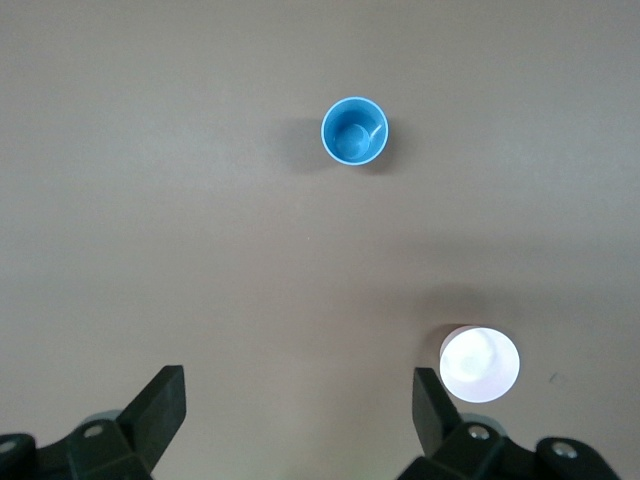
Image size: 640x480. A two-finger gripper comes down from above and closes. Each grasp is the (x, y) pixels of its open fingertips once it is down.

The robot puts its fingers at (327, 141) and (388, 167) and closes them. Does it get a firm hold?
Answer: No

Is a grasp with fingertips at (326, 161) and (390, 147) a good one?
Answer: Yes

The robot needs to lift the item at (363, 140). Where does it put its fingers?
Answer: [[322, 155], [388, 149]]

